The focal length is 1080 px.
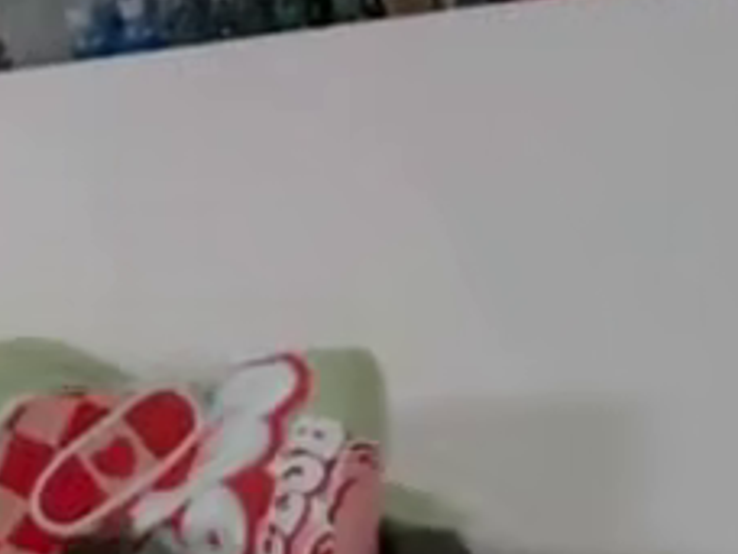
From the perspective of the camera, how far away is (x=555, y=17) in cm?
44.6

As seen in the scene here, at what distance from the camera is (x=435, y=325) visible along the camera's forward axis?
1.023ft

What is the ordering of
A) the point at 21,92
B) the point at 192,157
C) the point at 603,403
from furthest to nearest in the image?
the point at 21,92, the point at 192,157, the point at 603,403

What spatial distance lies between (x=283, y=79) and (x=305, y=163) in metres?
0.07

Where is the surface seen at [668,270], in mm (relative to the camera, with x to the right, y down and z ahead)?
(81, -1, 309)

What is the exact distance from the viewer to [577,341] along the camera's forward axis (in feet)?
0.96

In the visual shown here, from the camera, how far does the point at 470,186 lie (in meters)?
0.37

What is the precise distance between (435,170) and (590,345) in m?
0.11

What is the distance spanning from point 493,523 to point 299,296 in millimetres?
113

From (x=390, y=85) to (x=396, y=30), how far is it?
4.9 cm

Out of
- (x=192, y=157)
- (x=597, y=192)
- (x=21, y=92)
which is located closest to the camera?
(x=597, y=192)

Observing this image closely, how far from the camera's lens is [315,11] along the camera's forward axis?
51.91 inches

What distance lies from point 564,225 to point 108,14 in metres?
1.19

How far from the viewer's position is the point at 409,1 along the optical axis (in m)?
1.24

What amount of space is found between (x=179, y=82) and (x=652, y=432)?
304 millimetres

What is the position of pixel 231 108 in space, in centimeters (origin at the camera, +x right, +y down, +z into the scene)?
(-6.0, -7.2, 45.9)

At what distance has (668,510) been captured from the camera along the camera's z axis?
24.4cm

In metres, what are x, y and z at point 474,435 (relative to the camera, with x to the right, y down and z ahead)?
(0.026, 0.040, 0.275)

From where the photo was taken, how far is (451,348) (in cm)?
30.3

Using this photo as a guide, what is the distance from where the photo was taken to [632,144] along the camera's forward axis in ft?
1.19

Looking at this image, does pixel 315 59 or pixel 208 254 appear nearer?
pixel 208 254
